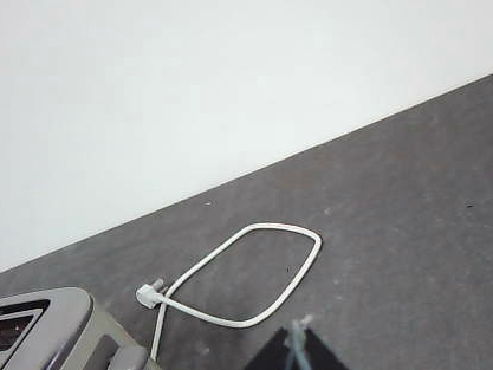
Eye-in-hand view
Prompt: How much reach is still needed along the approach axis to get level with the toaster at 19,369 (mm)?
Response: 207 mm

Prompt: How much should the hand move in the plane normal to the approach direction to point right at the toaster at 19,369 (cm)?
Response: 20.3 cm left, 15.6 cm down

